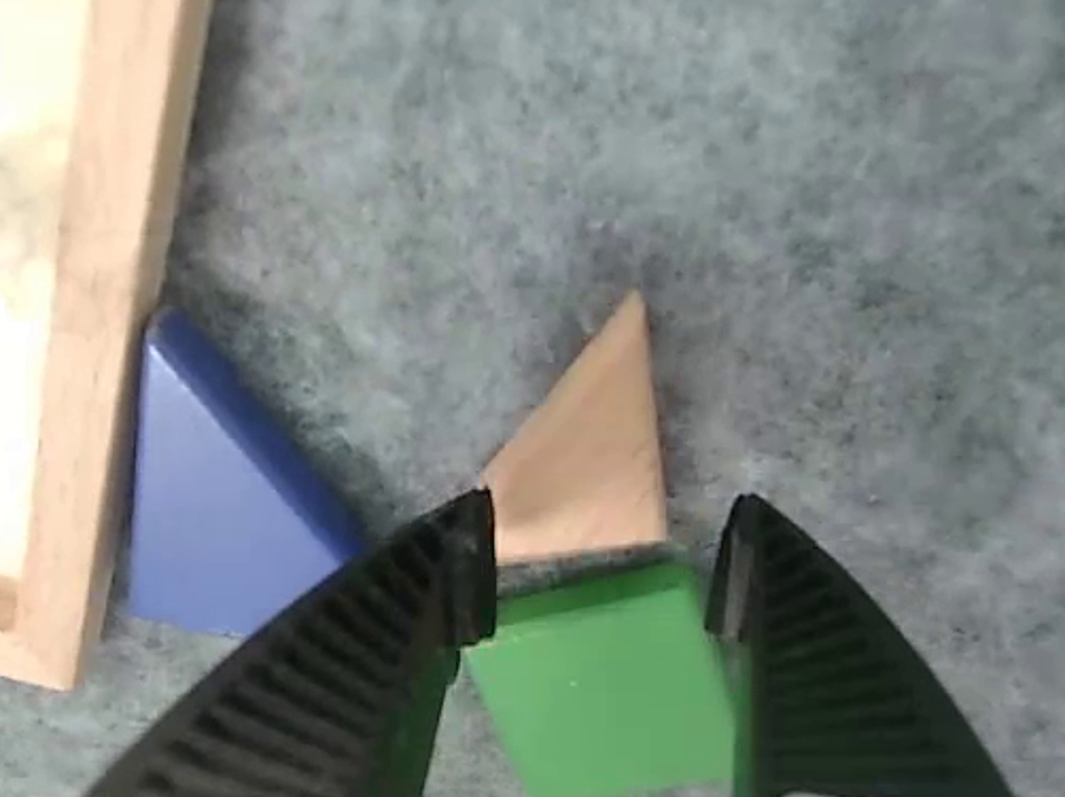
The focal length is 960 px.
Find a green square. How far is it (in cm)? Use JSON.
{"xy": [601, 698], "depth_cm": 14.0}
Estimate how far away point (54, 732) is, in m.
0.161
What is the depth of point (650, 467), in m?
0.126
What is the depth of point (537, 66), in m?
0.110
